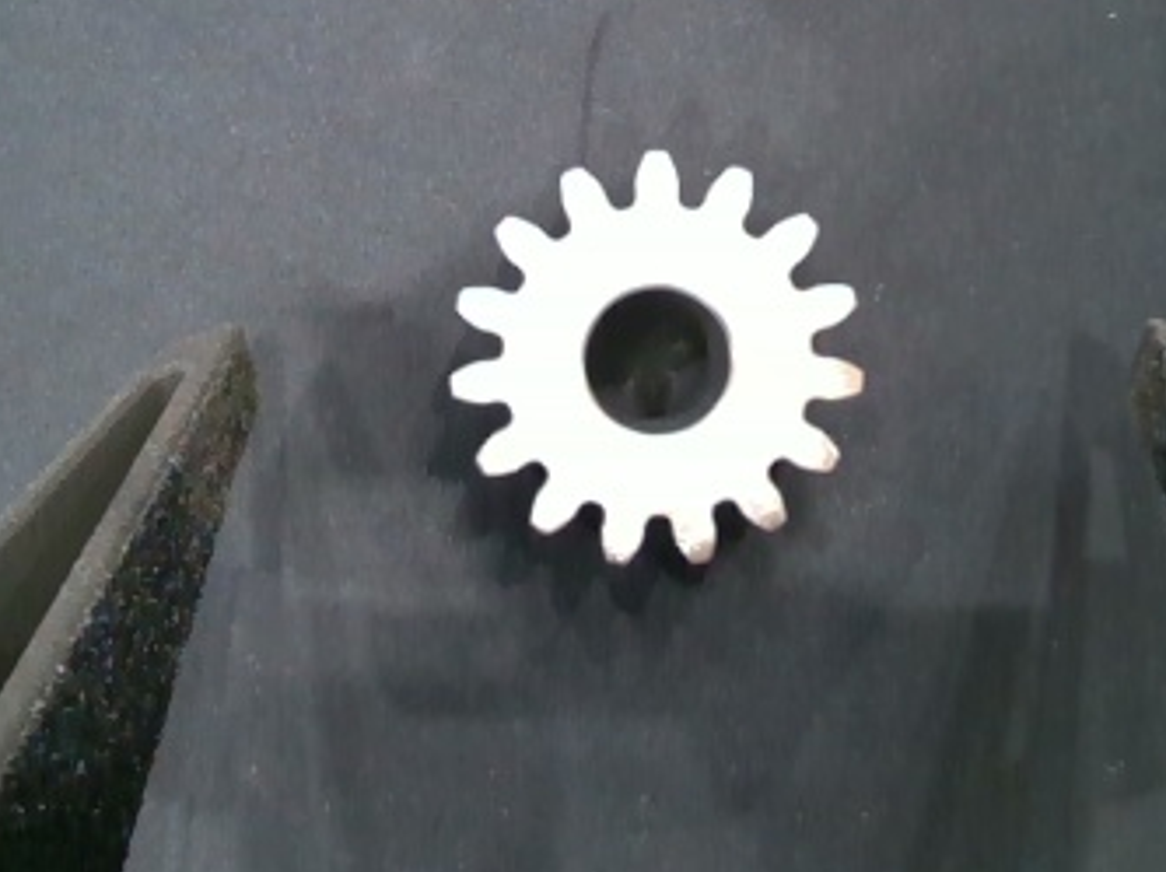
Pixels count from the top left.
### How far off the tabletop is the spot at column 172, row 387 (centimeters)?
Relative to the tabletop, the height of the spot at column 172, row 387 is 3.5cm.

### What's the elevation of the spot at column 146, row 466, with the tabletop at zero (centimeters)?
Measured up from the tabletop, the spot at column 146, row 466 is at 4.4cm.

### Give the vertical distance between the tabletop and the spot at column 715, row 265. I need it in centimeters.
The spot at column 715, row 265 is 2.6cm above the tabletop.

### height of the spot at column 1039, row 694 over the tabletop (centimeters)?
Relative to the tabletop, the height of the spot at column 1039, row 694 is 0.0cm.

